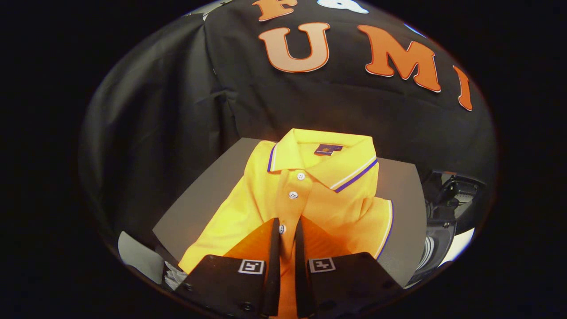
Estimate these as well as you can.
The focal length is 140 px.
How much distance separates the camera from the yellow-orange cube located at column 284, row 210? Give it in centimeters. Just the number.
not in the image
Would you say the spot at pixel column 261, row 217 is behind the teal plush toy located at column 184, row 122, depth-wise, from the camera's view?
teal plush toy not visible
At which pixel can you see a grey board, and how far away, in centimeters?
column 199, row 208, 18 cm
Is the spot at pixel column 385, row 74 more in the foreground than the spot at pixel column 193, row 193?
no
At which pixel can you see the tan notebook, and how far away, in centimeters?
tan notebook not visible
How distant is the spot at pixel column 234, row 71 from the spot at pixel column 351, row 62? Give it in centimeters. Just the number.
60
